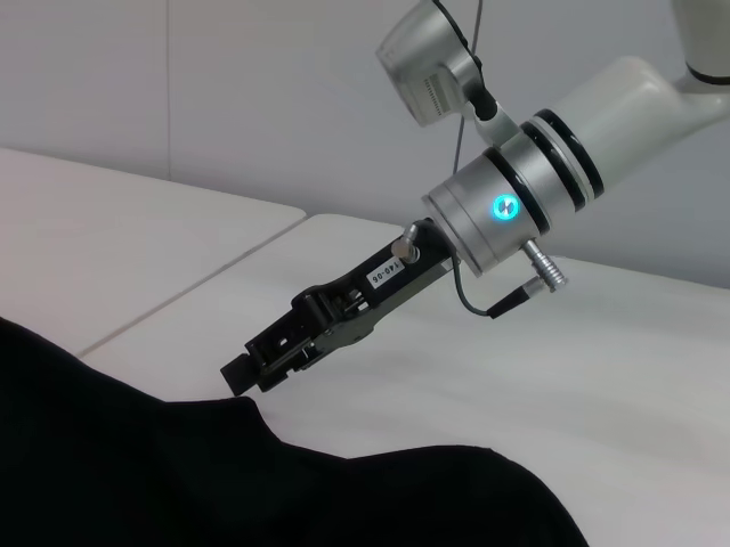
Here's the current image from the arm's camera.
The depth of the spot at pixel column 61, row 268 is 61.9 centimeters.
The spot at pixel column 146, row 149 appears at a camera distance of 93.0 centimeters.
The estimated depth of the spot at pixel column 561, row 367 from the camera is 54.1 centimeters.
